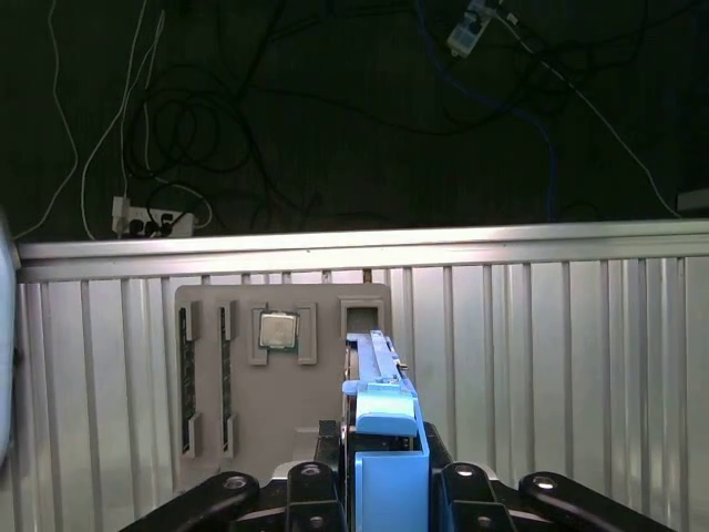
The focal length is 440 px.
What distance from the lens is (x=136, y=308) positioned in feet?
1.410

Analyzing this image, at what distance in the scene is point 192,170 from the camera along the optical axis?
1256mm

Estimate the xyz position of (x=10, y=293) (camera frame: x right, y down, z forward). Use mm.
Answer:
(-316, 19, 397)

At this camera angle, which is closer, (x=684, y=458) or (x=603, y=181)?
(x=684, y=458)

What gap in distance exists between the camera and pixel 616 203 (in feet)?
4.255

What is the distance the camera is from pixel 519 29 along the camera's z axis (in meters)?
1.260

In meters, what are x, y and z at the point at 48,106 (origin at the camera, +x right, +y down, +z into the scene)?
(-0.883, -0.475, 1.248)

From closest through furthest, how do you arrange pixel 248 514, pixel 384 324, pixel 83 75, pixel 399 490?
pixel 248 514
pixel 399 490
pixel 384 324
pixel 83 75

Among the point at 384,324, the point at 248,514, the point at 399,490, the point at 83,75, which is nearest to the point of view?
the point at 248,514

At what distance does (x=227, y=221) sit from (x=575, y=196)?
1.025m

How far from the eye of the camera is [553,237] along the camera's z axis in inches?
17.16

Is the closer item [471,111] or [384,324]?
[384,324]

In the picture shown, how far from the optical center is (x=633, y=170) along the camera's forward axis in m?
1.294

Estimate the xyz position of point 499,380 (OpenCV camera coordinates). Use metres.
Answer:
(0.146, 0.110, 0.441)

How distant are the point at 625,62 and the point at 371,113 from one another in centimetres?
76.5

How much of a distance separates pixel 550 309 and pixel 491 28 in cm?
112.3

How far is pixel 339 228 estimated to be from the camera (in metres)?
1.270

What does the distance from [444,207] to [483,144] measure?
0.713 feet

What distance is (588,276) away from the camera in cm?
44.0

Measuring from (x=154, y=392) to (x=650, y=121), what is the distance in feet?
4.887

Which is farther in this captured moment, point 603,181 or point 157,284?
point 603,181

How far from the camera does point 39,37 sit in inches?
48.89

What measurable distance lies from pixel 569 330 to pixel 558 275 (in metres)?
0.058
